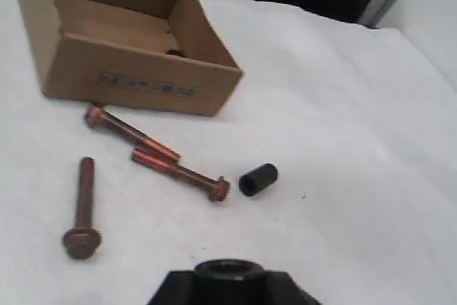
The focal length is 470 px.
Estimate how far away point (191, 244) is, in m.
0.305
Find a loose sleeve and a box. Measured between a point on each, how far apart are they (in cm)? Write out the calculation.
Loose sleeve: pixel (258, 180), depth ≈ 36.2 cm
Box: pixel (142, 77), depth ≈ 34.8 cm
Gap across the image ≈ 11.6 cm
Depth gap = 36.2 − 34.8 = 1.4 cm
Total distance = √(gap across the image² + depth gap²) = √(11.6² + 1.4²) = 11.7 cm
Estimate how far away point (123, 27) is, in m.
0.441
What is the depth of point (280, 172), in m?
0.410
